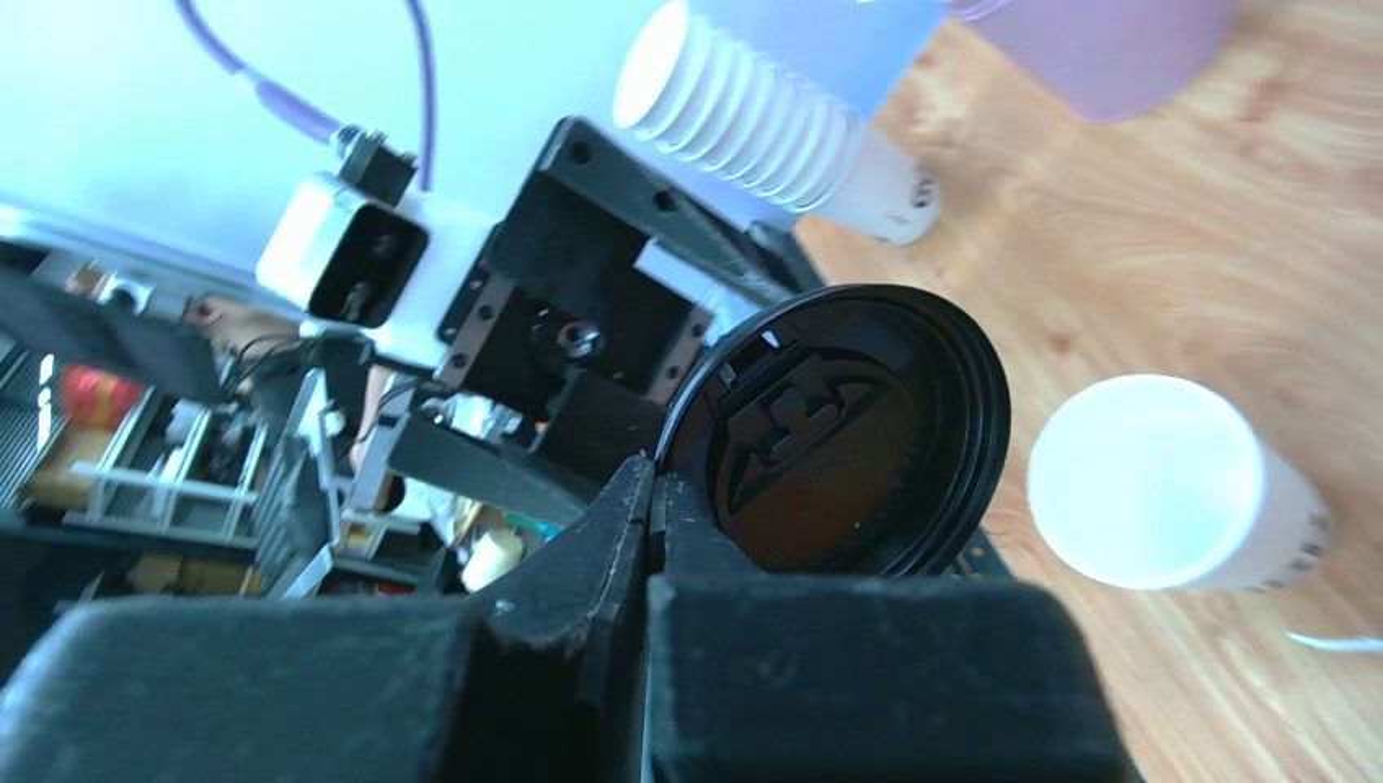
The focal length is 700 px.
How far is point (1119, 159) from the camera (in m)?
0.453
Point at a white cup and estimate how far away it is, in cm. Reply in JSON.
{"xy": [1173, 506], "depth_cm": 31.7}
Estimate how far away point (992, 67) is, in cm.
57.3
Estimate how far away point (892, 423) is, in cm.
16.8
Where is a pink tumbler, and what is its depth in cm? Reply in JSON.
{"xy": [1116, 53], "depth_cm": 41.2}
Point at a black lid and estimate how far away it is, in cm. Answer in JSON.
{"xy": [837, 428], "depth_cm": 16.4}
